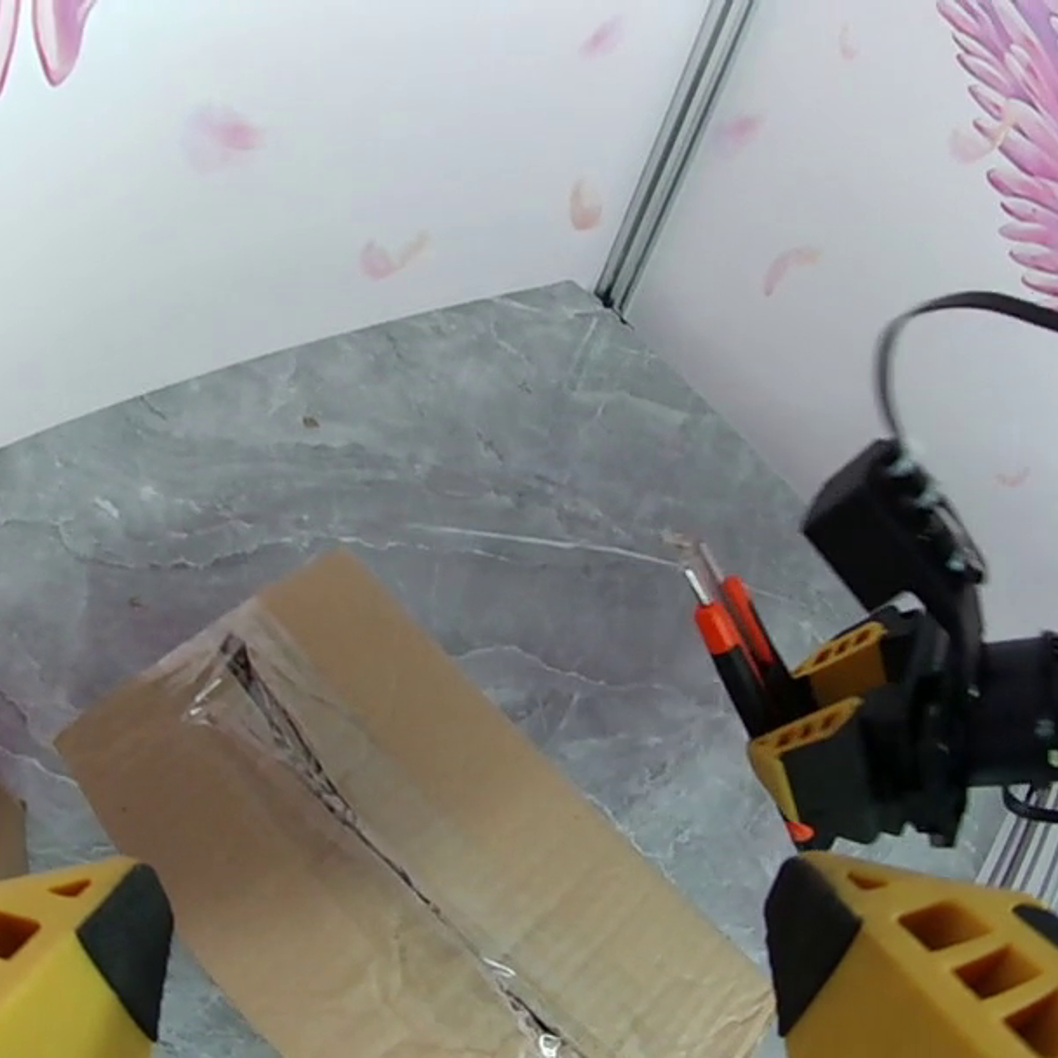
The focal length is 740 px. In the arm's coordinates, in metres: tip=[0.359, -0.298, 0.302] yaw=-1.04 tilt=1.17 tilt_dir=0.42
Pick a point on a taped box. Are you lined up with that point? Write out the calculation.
Taped box: pixel (387, 816)
Going straight down, the gripper lands at: (378, 970)
Gap right in the image ≈ 0.001 m
Gap up in the image ≈ 0.048 m
Image right, in the arm's axes = (cos(yaw), sin(yaw)) = (cos(-1.04), sin(-1.04)) = (0.506, -0.862)
Image up, in the arm's axes = (-sin(yaw), cos(yaw)) = (0.862, 0.506)
Move = gap right × image right + gap up × image up = 0.001 × (0.506, -0.862) + 0.048 × (0.862, 0.506) = (0.042, 0.023) m
Goal = tip + move = (0.359, -0.298) + (0.042, 0.023) = (0.401, -0.275) m
Length of the move = √(0.042² + 0.023²) = 0.048 m
Lined up (within 0.02 m)? 0.048 ≥ 0.02, so no
